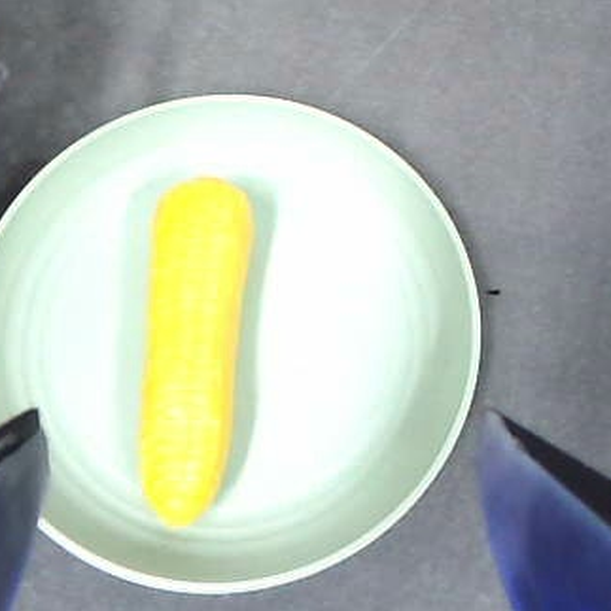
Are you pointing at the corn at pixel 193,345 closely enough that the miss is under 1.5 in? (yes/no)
No.
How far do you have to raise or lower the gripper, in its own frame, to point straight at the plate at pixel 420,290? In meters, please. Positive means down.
0.063
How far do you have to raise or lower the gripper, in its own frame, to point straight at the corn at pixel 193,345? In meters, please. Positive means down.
0.068
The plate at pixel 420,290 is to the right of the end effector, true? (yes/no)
Yes.
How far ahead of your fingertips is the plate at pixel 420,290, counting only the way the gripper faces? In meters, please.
0.205
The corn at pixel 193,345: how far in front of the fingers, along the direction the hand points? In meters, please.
0.166
